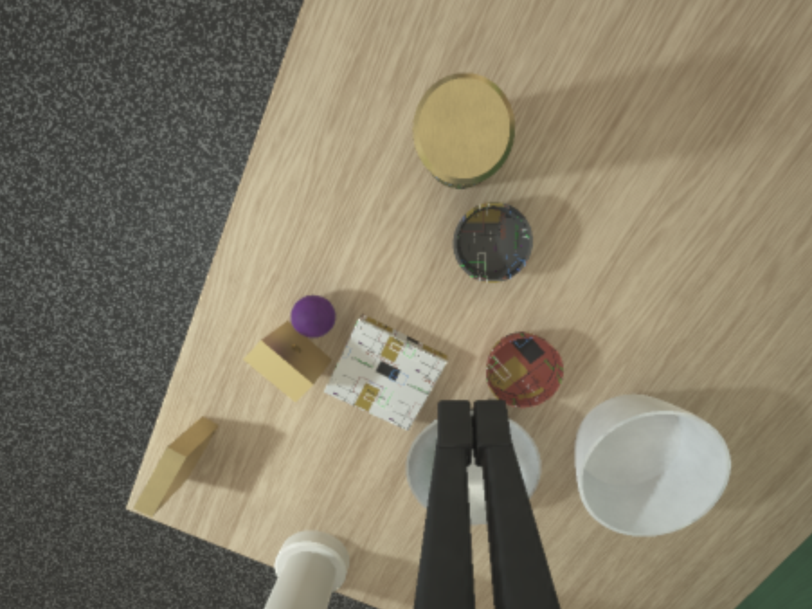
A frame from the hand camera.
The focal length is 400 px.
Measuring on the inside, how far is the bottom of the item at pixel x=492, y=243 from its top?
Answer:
Approx. 2.3 cm
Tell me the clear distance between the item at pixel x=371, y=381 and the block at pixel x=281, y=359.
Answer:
Approx. 0.8 cm
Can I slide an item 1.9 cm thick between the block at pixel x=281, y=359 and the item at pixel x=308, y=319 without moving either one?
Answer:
Nope
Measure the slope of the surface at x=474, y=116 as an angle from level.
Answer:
Approx. 0°
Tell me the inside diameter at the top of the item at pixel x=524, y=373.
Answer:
Approx. 7.7 cm
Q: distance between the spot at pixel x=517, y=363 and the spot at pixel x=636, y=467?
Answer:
Approx. 19.4 cm
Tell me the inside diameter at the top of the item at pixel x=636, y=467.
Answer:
Approx. 14.2 cm
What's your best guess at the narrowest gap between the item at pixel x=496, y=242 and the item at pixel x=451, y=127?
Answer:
Approx. 1.7 cm
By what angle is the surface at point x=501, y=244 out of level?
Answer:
Approx. 0°
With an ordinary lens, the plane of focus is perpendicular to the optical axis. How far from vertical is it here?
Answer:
Approx. 74°
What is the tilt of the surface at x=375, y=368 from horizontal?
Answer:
Approx. 0°
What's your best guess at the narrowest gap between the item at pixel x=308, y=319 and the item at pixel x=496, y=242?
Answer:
Approx. 13.2 cm
